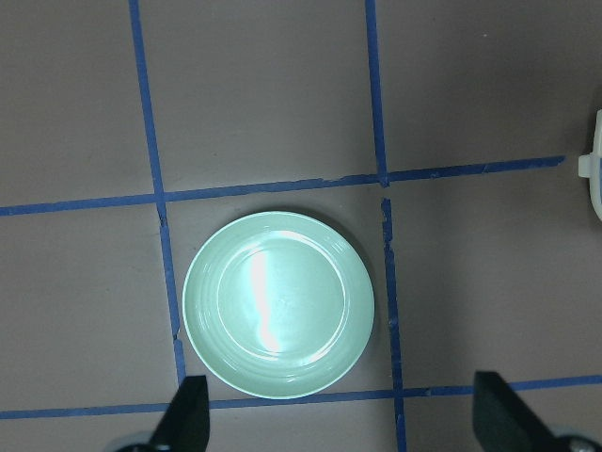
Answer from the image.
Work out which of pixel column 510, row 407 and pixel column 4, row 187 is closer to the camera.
The nearer one is pixel column 510, row 407.

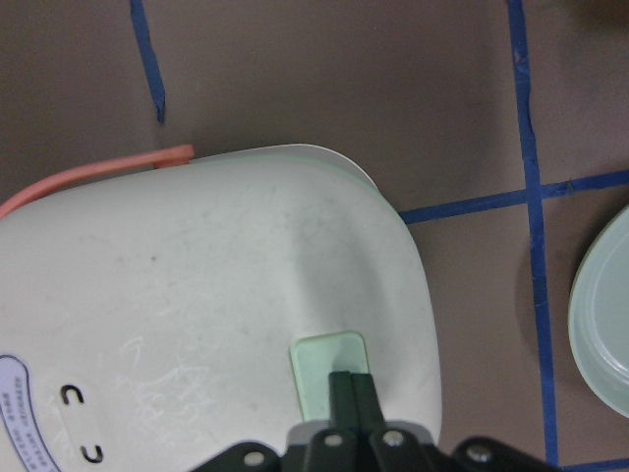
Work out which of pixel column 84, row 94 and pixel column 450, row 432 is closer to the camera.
The nearer one is pixel column 84, row 94.

